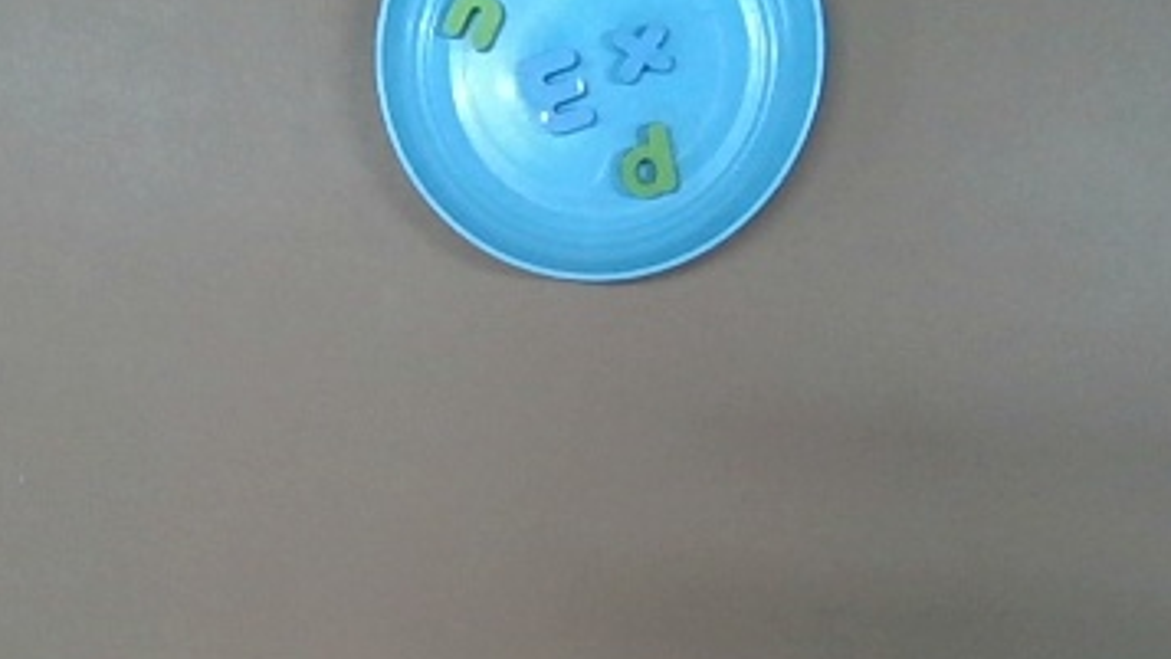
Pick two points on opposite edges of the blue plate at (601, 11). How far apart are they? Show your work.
True size: about 19.9 cm
Opposite edges: (378, 50), (824, 50)
Size in pixels = 824 - 378 = 446 px
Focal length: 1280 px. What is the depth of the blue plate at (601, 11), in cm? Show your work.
Depth = focal length * true size / size in pixels = 1280 * 19.9 / 446 = 57.1 cm
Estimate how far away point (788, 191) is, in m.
0.60
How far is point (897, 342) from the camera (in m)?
0.60
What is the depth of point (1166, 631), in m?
0.62
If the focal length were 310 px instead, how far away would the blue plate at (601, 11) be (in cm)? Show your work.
Depth = focal length * true size / size in pixels = 310 * 19.9 / 446 = 13.8 cm
